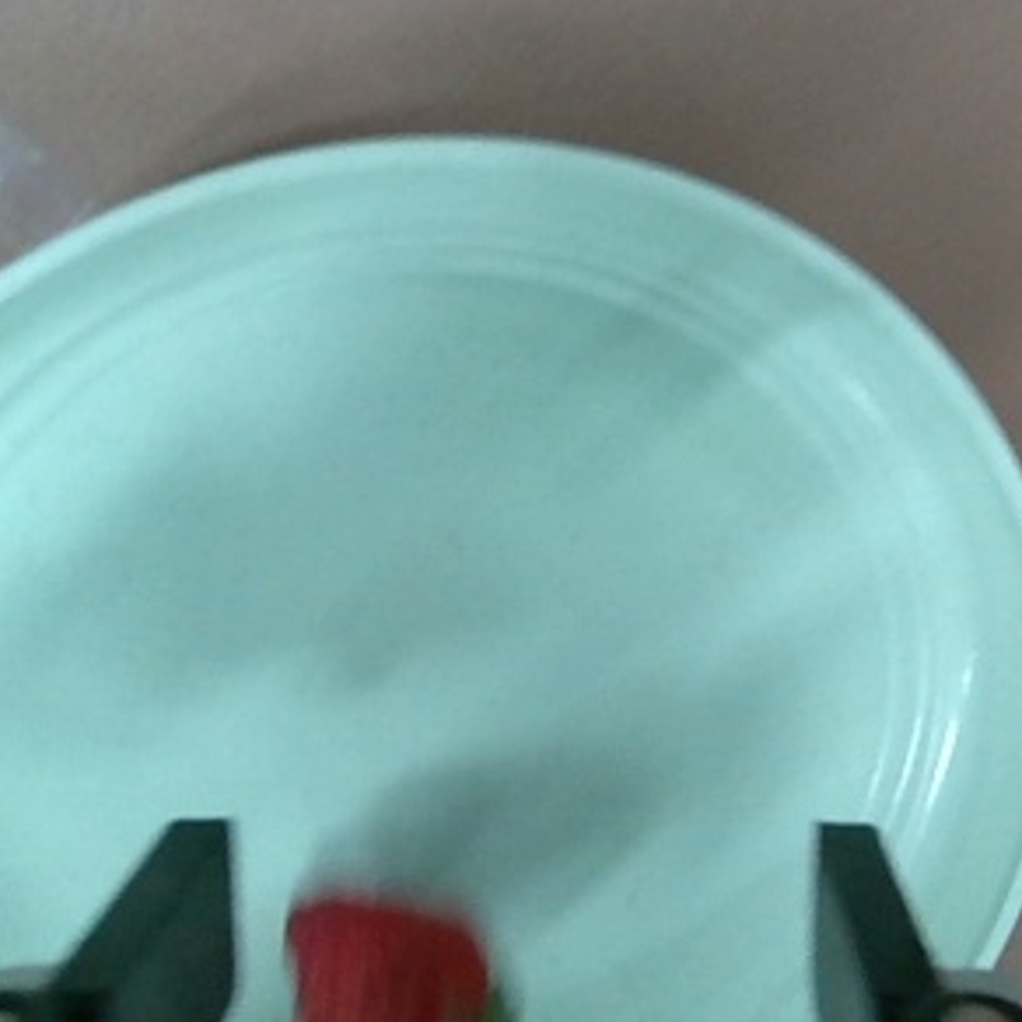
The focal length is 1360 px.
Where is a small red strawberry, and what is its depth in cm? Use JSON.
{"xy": [393, 999], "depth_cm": 18.9}
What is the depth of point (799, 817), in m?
0.23
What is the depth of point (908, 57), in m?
0.21
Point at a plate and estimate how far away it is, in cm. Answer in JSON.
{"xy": [351, 565], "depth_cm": 20.6}
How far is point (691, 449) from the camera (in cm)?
21.1
